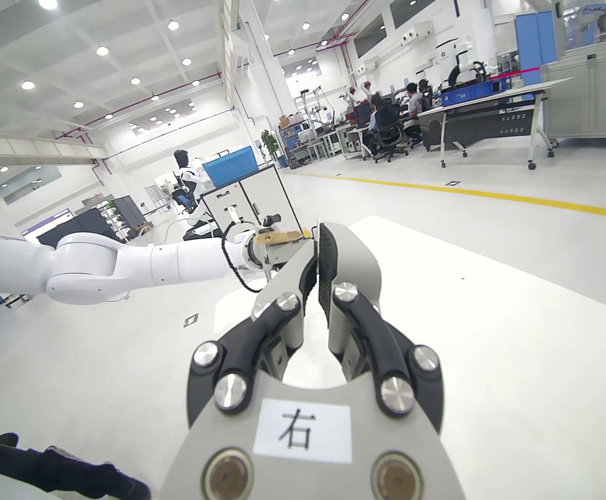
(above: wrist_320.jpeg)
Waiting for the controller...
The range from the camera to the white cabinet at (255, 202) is 2.32 m.
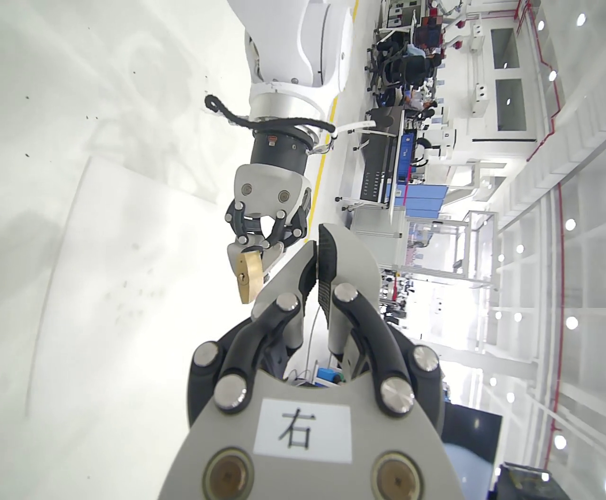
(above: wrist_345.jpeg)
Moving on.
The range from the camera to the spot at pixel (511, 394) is 5.16 m.
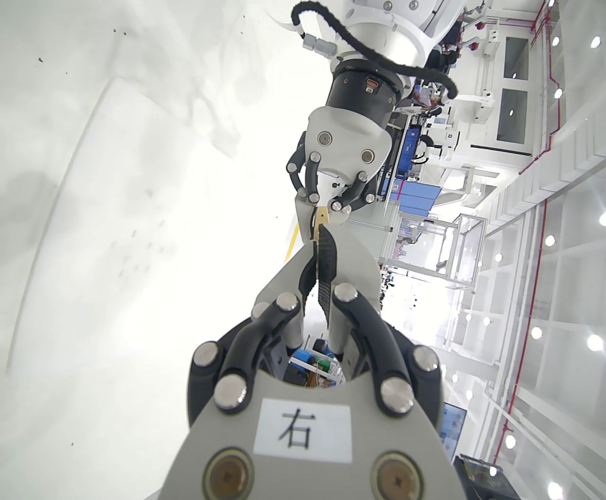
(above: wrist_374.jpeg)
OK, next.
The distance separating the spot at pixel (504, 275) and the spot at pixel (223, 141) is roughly 8.06 m.
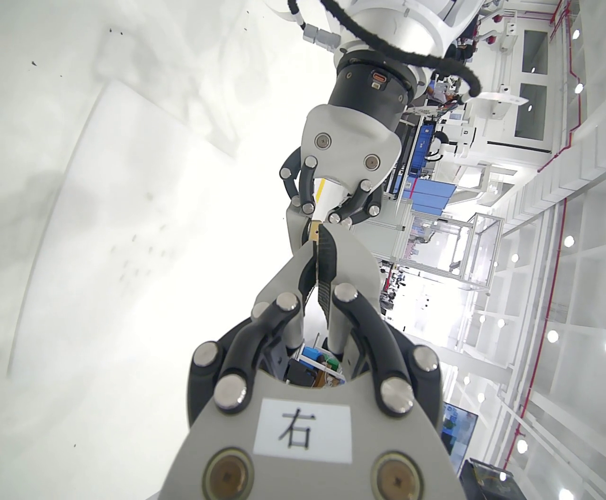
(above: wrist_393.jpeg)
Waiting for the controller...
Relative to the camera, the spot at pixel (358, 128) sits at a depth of 0.17 m.
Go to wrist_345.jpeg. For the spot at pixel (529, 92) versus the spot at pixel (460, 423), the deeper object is the spot at pixel (529, 92).
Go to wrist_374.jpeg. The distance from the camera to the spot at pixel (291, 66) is 0.42 m.
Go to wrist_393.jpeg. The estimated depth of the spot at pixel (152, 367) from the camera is 0.30 m.
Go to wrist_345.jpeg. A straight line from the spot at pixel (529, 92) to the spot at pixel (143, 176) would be 8.15 m long.
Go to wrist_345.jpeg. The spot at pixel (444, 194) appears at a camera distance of 6.60 m.
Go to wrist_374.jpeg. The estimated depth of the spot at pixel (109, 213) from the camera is 0.22 m.
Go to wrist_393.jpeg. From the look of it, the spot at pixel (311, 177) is 0.19 m from the camera.
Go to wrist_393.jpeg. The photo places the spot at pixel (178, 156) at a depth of 0.26 m.
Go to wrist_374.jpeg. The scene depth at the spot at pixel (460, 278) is 2.90 m.
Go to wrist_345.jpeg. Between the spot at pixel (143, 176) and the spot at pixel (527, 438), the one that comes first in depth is the spot at pixel (143, 176).
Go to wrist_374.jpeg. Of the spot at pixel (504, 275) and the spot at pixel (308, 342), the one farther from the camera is the spot at pixel (504, 275).
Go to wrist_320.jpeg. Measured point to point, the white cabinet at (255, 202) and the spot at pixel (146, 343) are 1.76 m apart.
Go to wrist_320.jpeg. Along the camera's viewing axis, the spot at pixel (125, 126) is 5.77 m out.
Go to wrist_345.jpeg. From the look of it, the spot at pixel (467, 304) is 5.78 m from the camera.
